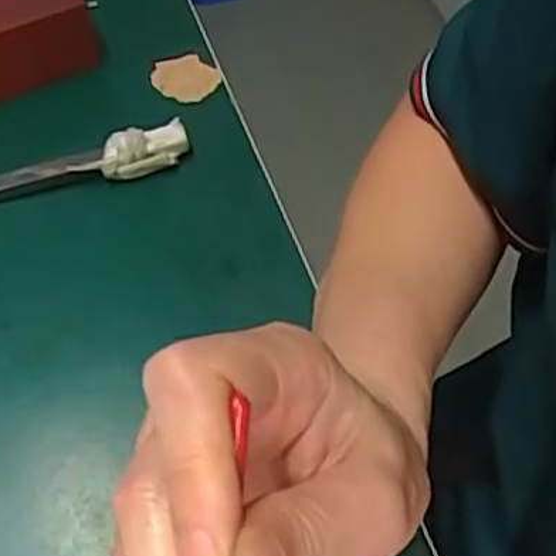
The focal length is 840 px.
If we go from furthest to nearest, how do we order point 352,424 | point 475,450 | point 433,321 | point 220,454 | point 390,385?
point 475,450, point 433,321, point 390,385, point 352,424, point 220,454

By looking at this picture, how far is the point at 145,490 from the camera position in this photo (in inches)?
6.64

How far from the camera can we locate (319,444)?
0.640 ft

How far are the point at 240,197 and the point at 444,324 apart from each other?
0.113 m

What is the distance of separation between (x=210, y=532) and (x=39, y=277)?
0.681ft

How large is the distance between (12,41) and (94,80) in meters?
0.050

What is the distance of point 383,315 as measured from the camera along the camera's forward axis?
10.94 inches

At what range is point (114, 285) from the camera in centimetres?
34.6

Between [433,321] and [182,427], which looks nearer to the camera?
[182,427]

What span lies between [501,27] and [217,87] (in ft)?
0.474

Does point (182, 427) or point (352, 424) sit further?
point (352, 424)

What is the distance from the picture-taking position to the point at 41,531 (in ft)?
0.952

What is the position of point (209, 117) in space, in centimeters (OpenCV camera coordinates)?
(-3.1, -7.3, 38.3)

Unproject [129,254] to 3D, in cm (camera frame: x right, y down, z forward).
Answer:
(-6.1, -1.0, 35.0)

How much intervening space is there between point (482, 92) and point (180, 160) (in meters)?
0.133

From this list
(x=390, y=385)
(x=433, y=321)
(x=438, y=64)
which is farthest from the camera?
(x=438, y=64)

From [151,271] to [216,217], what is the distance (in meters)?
0.038

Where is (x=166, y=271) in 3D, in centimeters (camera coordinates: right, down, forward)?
(-4.6, -0.3, 35.1)

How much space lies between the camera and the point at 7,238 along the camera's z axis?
0.346m

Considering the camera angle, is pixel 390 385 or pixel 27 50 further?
pixel 27 50

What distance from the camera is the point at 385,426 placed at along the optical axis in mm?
203

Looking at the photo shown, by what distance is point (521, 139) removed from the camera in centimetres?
30.0

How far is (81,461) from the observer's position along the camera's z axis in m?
0.301
